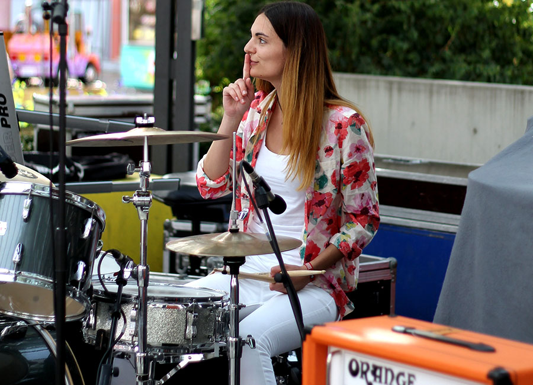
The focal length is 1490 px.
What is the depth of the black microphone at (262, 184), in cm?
425.0
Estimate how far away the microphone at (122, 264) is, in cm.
498.8
